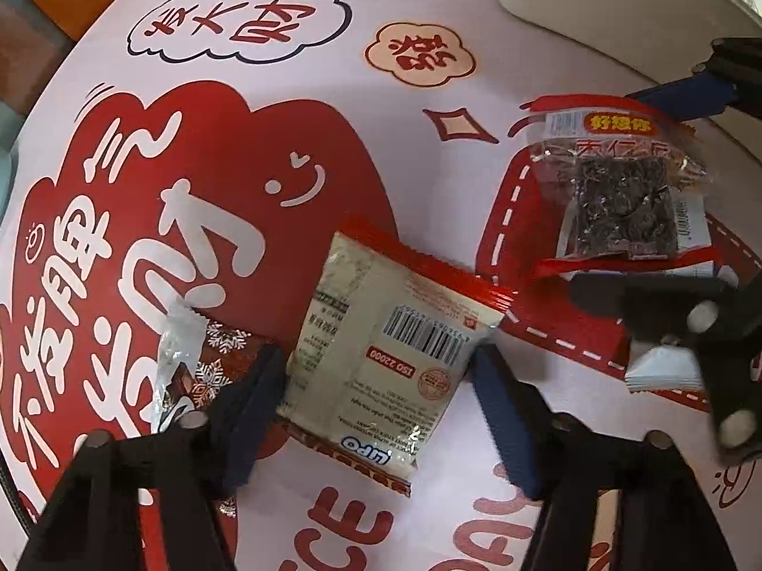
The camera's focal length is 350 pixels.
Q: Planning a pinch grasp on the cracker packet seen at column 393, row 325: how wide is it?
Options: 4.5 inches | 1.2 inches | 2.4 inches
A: 2.4 inches
